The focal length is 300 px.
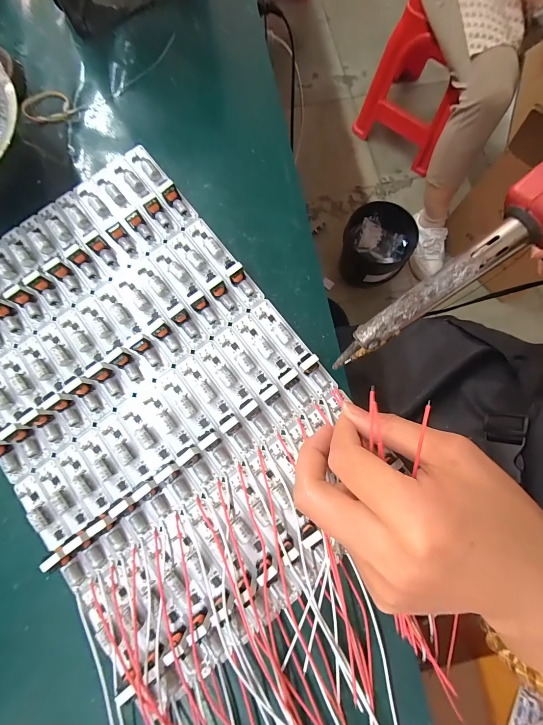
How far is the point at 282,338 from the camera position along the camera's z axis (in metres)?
0.19

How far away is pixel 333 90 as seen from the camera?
3.881 ft

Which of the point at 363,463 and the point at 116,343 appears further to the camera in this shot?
the point at 116,343

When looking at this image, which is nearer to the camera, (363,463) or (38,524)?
(363,463)

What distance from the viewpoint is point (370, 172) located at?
113.2 centimetres

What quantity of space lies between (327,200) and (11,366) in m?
1.07

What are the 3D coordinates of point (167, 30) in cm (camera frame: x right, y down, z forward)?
(-9.1, -29.0, 26.4)

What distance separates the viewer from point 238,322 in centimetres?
20.0

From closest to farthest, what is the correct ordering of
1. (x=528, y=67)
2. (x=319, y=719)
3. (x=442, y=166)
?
(x=319, y=719), (x=528, y=67), (x=442, y=166)

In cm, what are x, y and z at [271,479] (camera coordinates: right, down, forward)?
(0.0, 7.0, 18.2)

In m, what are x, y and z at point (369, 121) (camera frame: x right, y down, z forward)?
(0.338, -0.832, 1.047)

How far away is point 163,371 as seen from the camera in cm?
19.5

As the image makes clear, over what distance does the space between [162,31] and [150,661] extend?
458 millimetres

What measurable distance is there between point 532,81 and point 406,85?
68.1 centimetres

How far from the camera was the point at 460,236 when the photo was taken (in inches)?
35.32

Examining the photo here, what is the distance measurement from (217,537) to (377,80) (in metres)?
1.28

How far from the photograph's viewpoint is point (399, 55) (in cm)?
86.5

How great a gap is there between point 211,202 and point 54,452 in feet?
0.64

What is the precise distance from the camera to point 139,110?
248mm

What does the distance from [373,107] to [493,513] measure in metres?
1.29

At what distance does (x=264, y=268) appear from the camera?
21.0 cm

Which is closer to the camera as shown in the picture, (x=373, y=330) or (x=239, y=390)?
(x=373, y=330)

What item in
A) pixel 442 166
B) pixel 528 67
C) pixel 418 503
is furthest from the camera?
pixel 442 166
